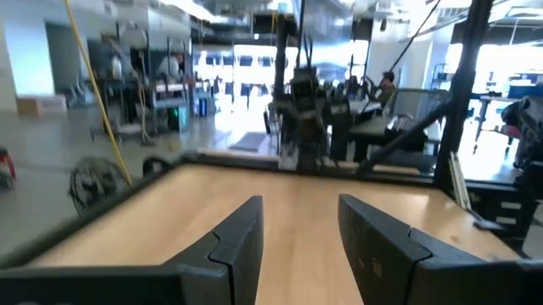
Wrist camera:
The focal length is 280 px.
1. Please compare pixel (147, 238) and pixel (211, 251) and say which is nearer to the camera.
pixel (211, 251)
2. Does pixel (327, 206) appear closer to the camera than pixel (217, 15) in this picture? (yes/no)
yes
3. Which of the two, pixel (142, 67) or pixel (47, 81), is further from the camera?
pixel (47, 81)
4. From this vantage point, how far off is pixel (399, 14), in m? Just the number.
4.10
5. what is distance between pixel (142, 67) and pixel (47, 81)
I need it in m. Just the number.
2.28
